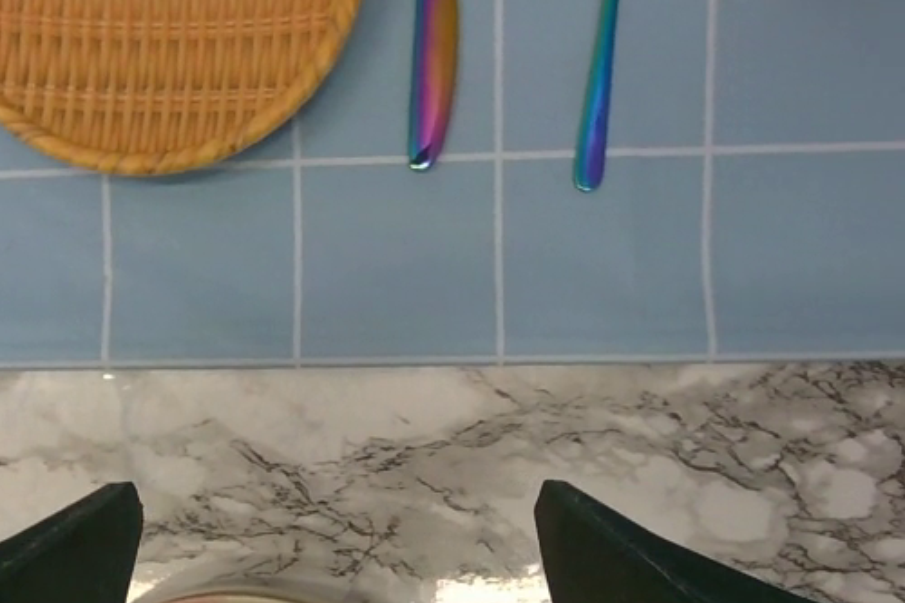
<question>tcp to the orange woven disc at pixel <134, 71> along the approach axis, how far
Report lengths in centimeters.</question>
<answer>around 20.5 cm</answer>
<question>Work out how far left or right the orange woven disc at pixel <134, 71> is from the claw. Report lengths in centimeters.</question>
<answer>left by 8.4 cm</answer>
